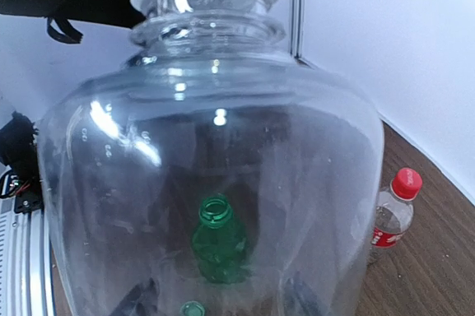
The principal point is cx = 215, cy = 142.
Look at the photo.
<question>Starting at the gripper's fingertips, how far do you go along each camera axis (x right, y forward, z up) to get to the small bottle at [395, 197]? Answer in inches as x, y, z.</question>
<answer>(7.3, 6.1, -0.1)</answer>
